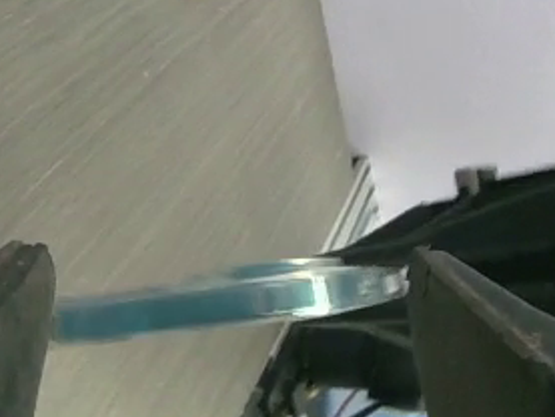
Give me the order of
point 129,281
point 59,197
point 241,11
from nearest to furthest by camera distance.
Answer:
point 59,197, point 129,281, point 241,11

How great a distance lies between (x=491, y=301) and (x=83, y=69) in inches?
14.60

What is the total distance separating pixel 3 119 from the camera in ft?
1.26

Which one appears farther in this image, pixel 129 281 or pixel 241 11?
pixel 241 11

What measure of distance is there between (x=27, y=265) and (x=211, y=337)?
464 millimetres

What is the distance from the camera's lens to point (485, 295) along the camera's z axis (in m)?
0.12

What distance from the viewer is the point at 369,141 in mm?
956

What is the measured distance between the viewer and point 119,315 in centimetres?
17.1

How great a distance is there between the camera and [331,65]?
2.838 feet

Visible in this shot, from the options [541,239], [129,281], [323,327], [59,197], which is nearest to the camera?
[541,239]

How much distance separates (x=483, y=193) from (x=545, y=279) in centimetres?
5.4

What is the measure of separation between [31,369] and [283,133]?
0.60 meters

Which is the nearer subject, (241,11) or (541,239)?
(541,239)

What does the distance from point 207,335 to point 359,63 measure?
43.4cm

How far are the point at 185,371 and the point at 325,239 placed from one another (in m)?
0.32

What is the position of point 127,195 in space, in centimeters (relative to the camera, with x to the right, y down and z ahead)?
(-9.3, -0.8, 48.6)

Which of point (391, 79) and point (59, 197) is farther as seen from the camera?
point (391, 79)

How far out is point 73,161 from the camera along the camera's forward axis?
436 mm

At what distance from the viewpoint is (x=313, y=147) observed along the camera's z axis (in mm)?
804

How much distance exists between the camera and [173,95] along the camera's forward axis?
540 millimetres

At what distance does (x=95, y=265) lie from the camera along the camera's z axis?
45.4 centimetres

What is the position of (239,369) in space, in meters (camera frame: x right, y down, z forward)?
(-0.031, 0.128, 0.639)

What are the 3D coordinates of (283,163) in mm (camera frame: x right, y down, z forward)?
(5, -42, 726)
